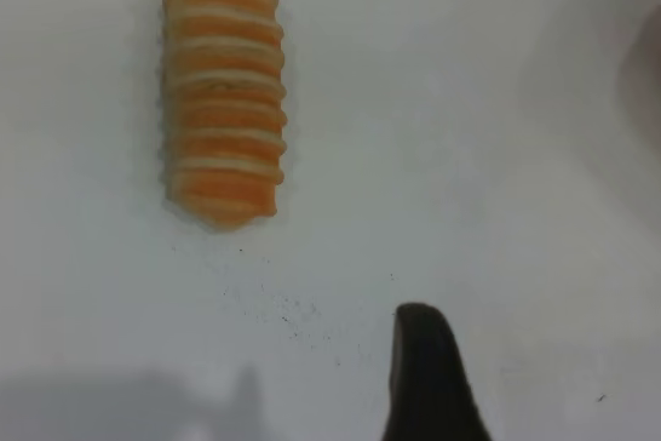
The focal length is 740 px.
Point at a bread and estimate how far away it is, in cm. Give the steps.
Location: (223, 58)
Edges: (163, 93), (283, 90)
Size in the image = √((283 − 163)² + (93 − 90)²) = 120 px
Physical size ≈ 6.2 cm
Depth = focal length × physical size ÷ size in the image = 740 × 6.2 ÷ 120 = 38.2 cm
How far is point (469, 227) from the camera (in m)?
0.42
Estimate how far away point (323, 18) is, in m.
0.44
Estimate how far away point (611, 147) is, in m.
0.45
